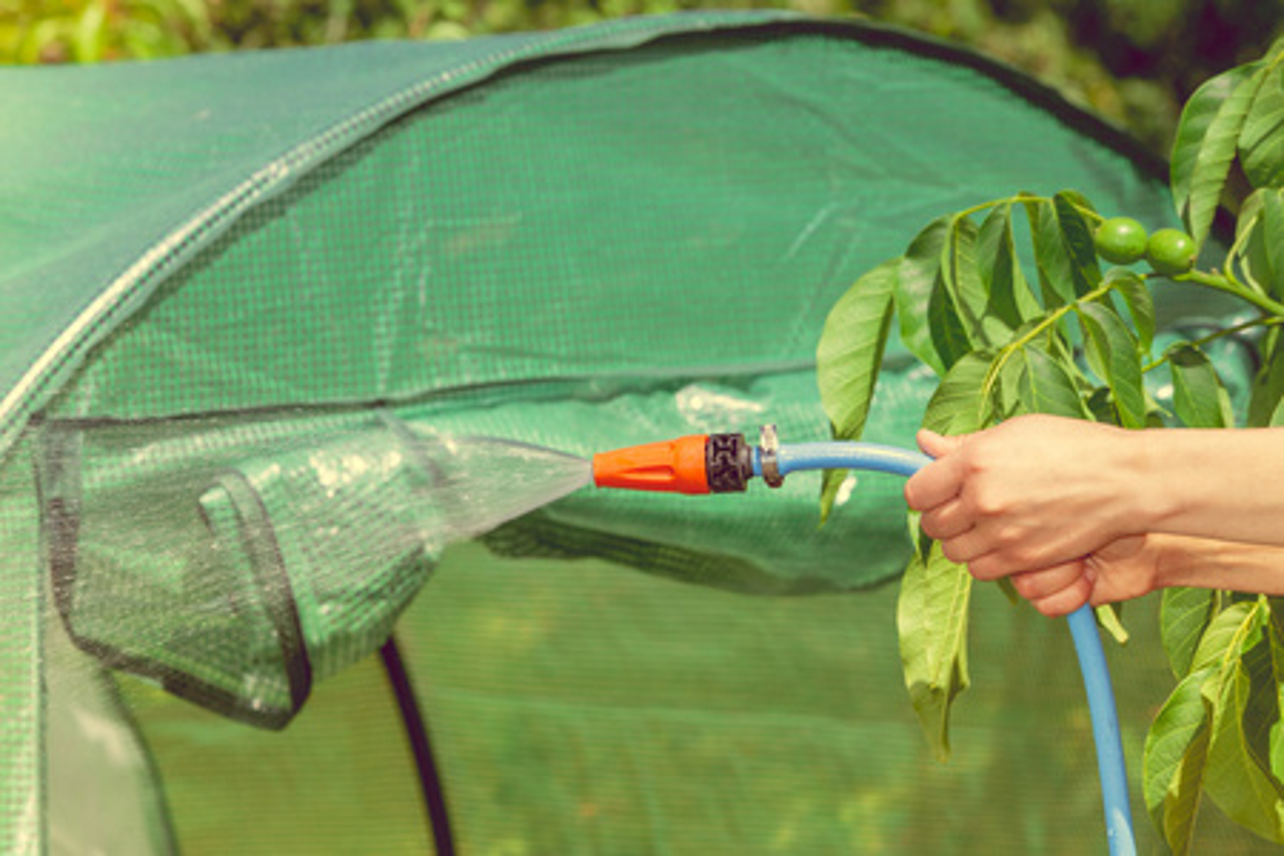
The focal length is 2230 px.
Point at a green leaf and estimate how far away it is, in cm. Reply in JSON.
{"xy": [854, 360], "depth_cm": 149.0}
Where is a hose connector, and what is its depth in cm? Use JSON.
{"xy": [677, 466], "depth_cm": 142.0}
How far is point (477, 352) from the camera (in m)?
1.771
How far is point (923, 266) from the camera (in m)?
1.504
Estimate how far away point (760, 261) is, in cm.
189.7
